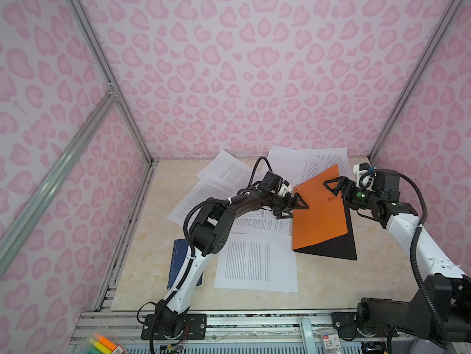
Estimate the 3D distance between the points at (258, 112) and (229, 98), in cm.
14.4
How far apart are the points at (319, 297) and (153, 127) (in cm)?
101.1
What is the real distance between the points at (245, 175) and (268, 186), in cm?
31.5
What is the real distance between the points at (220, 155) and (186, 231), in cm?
71.5
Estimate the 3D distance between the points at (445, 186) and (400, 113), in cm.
37.5
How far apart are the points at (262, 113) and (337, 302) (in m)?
0.805
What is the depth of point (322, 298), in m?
0.810
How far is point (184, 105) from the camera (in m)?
1.034
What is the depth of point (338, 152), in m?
1.232
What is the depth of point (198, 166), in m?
1.213
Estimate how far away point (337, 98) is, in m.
1.018
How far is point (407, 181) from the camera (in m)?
0.712
